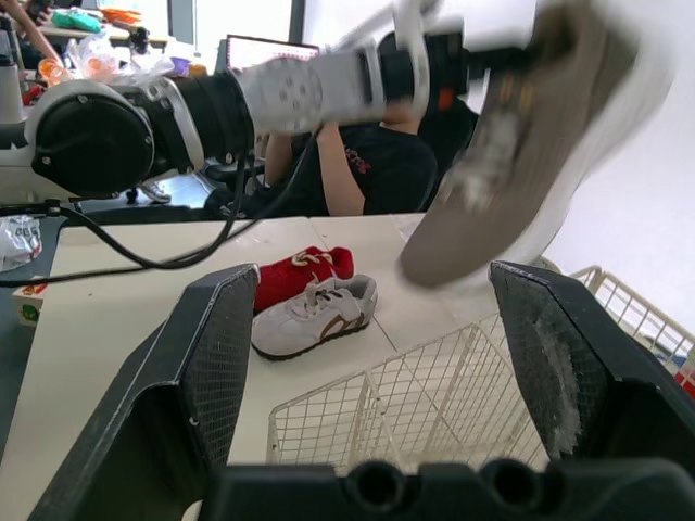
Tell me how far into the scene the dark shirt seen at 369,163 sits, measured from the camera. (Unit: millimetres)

1027 mm

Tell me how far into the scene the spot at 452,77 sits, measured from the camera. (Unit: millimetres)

315 mm

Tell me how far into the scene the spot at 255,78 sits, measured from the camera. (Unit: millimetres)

297 mm

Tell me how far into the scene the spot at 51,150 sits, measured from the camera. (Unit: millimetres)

240 mm

